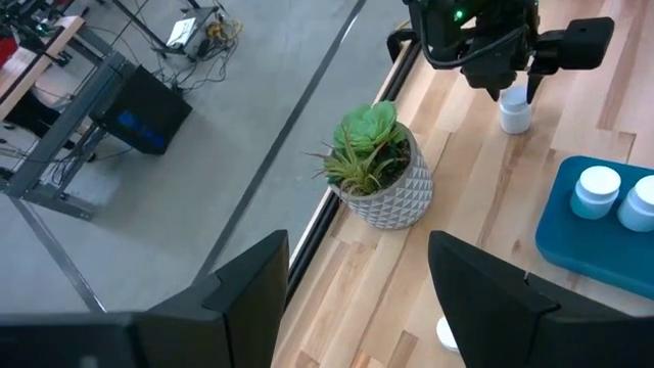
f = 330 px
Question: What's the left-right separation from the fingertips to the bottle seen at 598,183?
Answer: Right 29 centimetres

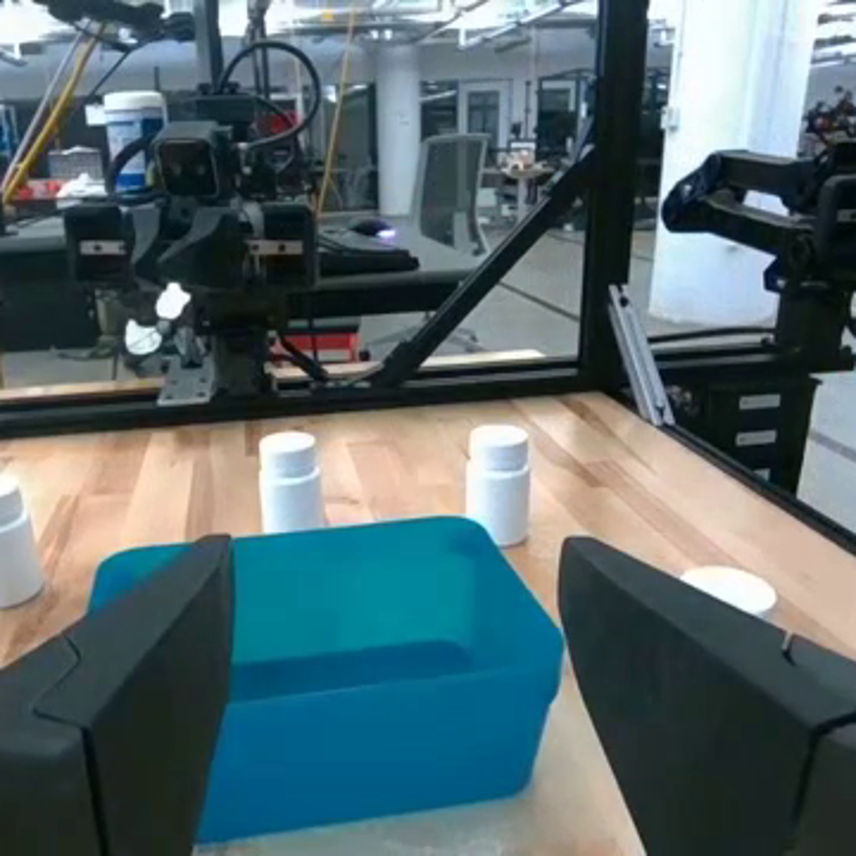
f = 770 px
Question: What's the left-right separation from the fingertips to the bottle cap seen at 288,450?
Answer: Left 4 centimetres

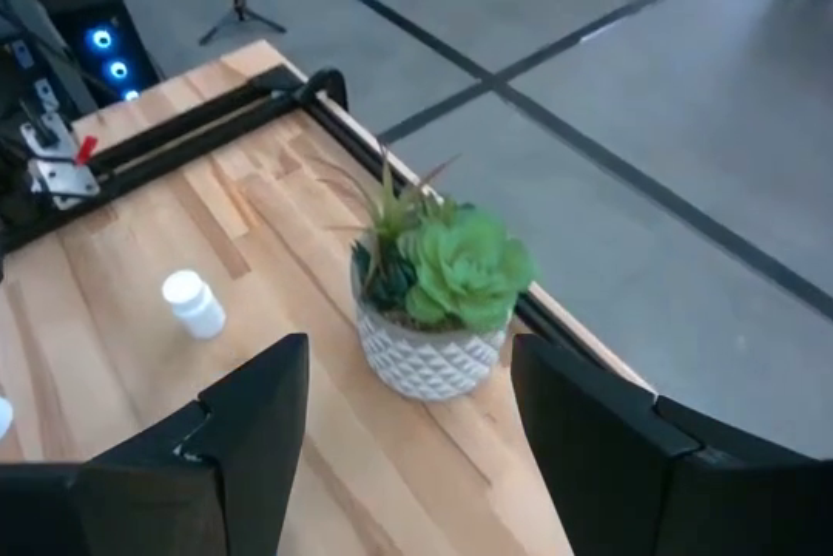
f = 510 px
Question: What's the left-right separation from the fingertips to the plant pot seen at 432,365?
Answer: Right 3 centimetres

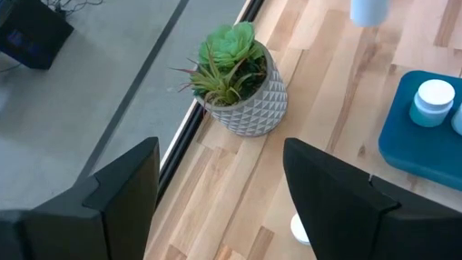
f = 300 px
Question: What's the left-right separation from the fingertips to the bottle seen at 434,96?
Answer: Right 29 centimetres

